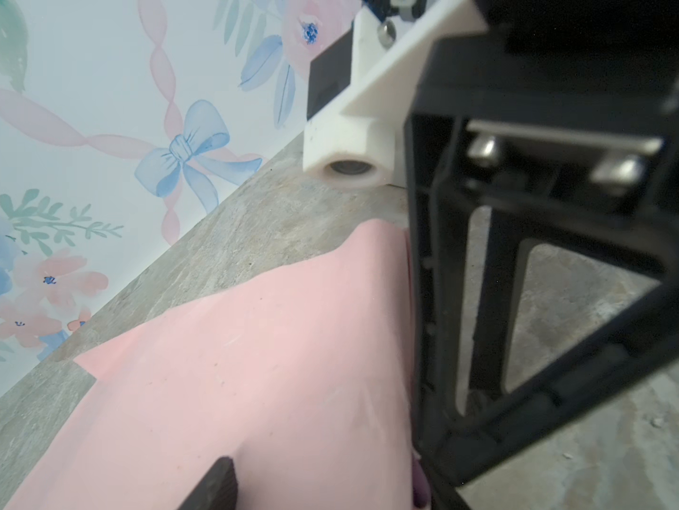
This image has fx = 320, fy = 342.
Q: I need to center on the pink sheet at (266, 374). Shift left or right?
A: Left.
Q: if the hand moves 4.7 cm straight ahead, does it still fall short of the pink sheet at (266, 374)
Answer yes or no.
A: No.
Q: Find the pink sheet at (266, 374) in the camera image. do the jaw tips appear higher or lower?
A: Lower.
